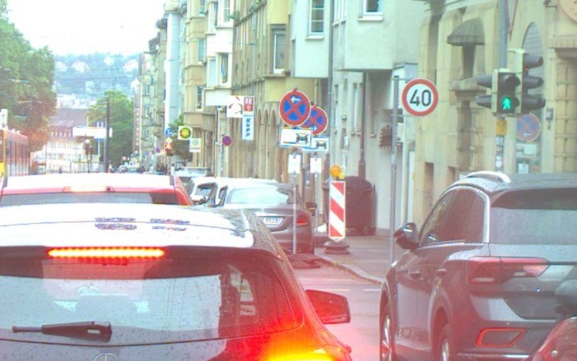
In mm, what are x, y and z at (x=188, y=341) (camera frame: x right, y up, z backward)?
(-312, -496, -7623)

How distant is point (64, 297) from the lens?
24.7 feet

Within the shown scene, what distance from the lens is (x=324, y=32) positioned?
73.2 m

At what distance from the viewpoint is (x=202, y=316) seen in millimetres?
7644

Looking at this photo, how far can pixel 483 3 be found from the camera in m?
46.2

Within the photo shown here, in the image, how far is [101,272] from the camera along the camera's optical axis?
25.0 ft

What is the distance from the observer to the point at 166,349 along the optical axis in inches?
299

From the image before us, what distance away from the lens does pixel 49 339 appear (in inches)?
298

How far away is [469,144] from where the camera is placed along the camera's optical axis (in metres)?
46.9

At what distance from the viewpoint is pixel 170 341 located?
7.62 m
